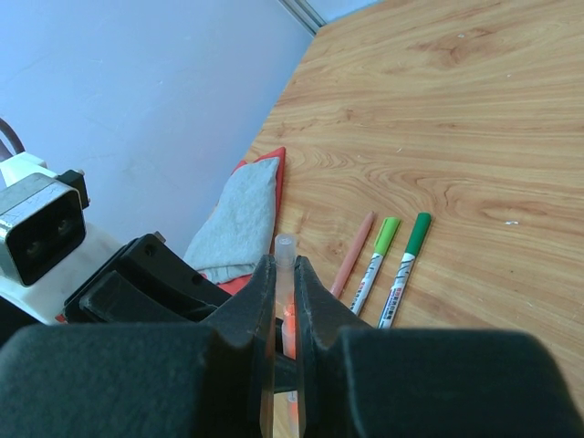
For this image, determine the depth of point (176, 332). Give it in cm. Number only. 3.3
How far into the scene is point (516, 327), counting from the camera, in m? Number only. 0.240
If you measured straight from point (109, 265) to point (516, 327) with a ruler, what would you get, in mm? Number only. 262
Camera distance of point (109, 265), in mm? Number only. 191
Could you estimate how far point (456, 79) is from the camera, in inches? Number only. 15.6
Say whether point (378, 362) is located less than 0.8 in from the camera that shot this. no
